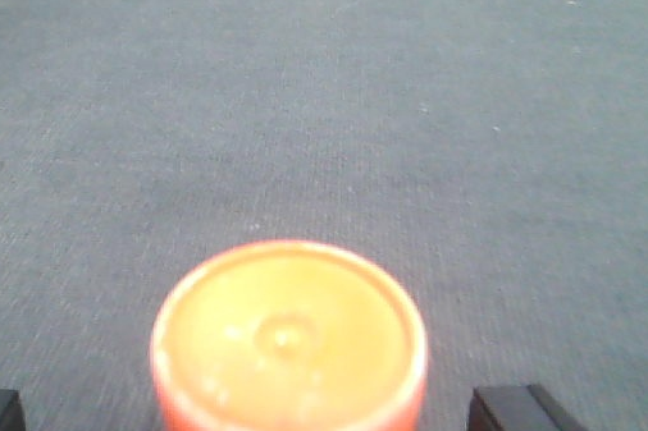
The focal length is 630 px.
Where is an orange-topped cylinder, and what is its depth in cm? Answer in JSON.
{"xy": [287, 353], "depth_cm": 9.4}
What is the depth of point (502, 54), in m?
0.360
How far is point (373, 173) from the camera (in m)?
0.269
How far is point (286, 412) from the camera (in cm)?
8.6
